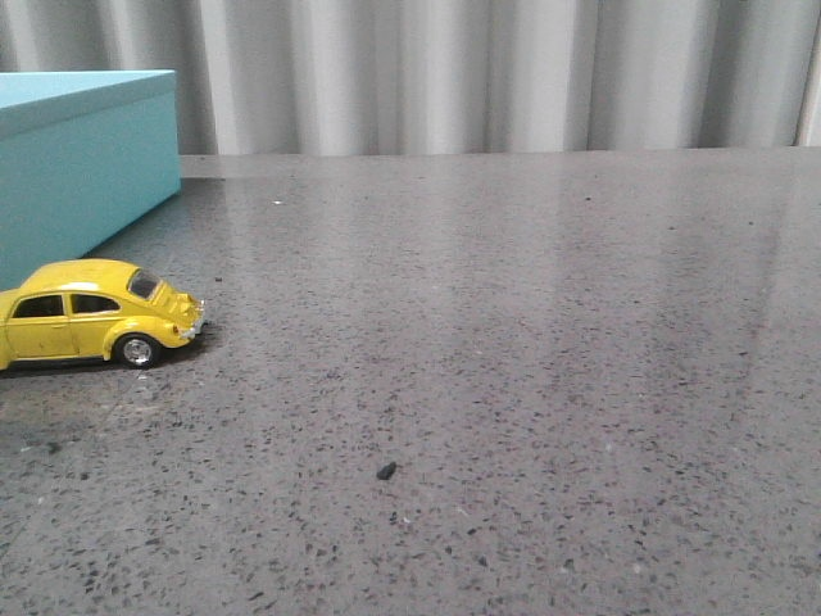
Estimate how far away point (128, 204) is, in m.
0.468
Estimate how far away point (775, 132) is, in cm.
70.9
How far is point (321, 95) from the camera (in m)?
0.704
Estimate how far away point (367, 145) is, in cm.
74.9
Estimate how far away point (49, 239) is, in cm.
36.6
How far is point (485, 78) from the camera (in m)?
0.773
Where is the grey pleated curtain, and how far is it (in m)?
(254, 76), 0.717 m
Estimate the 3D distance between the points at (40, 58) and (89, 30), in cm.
8.3
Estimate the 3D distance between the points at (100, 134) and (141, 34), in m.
0.334
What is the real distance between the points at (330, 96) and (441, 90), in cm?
12.3
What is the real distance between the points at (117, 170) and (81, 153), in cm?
4.9
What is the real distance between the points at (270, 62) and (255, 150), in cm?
10.4
